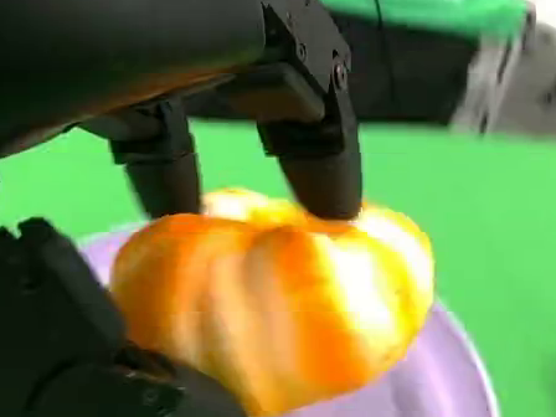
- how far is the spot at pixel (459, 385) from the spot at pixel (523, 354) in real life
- About 5.8 cm
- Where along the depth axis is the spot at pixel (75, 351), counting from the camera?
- About 8.0 cm
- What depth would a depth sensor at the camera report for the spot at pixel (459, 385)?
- About 19.0 cm
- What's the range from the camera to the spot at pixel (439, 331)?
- About 20.9 cm
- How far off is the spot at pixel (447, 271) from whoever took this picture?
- About 27.7 cm
